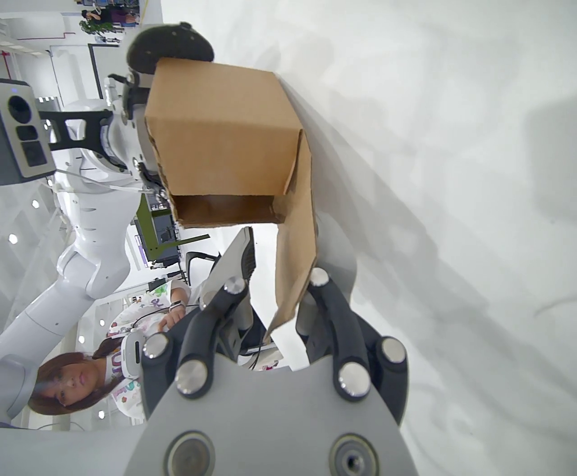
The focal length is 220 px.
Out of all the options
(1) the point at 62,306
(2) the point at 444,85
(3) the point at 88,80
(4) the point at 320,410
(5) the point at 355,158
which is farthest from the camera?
(3) the point at 88,80

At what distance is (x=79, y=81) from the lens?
431.7 centimetres

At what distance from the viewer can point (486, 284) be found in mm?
80

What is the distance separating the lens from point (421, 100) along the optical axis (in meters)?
0.08

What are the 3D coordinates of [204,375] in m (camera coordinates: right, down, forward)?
(-0.020, 0.040, 0.054)

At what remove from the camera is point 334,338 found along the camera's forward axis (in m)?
0.07

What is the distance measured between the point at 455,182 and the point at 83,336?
22.006ft

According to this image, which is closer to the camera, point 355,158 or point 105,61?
point 355,158

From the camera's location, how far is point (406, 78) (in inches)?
3.43

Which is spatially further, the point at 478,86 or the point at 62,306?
the point at 62,306

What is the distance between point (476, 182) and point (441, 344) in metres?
0.08

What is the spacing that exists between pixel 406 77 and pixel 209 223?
0.472ft

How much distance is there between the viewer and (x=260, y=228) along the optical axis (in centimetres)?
27.3

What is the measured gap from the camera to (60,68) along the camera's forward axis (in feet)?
13.47

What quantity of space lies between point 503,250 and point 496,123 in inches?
1.79

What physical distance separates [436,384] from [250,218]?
0.16m

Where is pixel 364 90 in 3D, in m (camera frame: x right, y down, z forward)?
(0.042, -0.068, 0.105)

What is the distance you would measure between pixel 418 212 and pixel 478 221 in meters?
0.02

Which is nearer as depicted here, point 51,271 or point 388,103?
point 388,103

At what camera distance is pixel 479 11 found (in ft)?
0.20

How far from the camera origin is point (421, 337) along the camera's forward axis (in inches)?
4.45

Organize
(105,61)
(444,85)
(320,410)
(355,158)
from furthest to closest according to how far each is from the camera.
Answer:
(105,61) > (355,158) > (444,85) > (320,410)

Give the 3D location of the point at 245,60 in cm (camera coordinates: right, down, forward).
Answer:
(-3.4, -15.3, 19.4)
